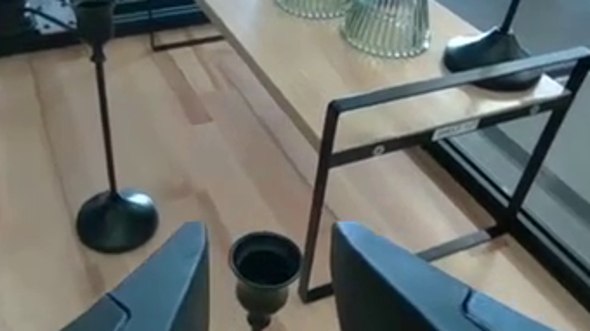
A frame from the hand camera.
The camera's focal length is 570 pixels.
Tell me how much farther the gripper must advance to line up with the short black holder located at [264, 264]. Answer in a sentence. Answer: Looking down the gripper's axis, the fingertips are behind the short black holder located at [264, 264] by 12.7 cm.
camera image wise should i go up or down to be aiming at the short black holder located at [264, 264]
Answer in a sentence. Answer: To point right at the short black holder located at [264, 264], the image-frame shift for the gripper is down.
